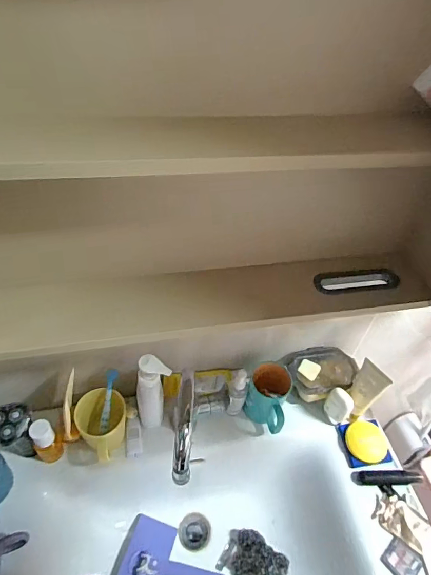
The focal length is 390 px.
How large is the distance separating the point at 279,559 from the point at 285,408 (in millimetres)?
263

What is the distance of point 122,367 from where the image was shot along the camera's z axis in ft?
2.62

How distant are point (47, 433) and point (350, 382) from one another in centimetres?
57.3

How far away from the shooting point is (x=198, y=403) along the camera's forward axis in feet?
2.53

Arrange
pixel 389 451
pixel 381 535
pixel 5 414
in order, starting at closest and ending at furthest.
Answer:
pixel 5 414 → pixel 381 535 → pixel 389 451

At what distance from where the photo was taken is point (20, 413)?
0.64 m

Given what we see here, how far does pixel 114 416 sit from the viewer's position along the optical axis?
739mm

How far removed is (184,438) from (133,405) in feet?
0.80

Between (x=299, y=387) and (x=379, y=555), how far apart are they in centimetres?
29.5

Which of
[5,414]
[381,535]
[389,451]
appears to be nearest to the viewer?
[5,414]

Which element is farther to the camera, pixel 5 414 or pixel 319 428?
pixel 319 428

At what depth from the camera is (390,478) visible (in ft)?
2.51

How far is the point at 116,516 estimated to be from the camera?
0.78 metres

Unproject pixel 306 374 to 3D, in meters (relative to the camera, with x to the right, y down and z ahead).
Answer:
(0.189, 0.179, 0.828)

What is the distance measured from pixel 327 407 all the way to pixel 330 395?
0.113 ft

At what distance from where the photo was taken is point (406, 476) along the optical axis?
75.9 cm

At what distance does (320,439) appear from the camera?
820 millimetres

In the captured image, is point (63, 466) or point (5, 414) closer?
point (5, 414)

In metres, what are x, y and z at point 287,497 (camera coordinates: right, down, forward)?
(0.145, 0.419, 0.819)

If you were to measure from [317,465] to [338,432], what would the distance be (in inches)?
3.06

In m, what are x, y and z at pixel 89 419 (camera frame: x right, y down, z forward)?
(-0.237, 0.247, 0.766)

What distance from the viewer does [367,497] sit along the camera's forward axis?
750mm
